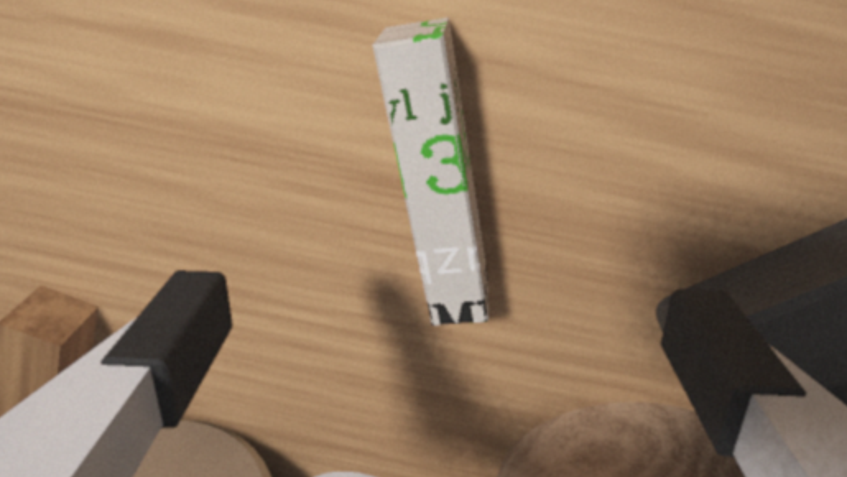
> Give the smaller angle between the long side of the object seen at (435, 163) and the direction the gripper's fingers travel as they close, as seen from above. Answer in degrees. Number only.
79
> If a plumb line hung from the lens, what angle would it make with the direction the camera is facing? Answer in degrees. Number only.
33
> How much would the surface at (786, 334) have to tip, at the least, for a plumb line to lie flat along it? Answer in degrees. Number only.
90
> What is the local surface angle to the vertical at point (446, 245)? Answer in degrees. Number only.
90
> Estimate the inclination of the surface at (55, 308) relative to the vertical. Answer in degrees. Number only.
0
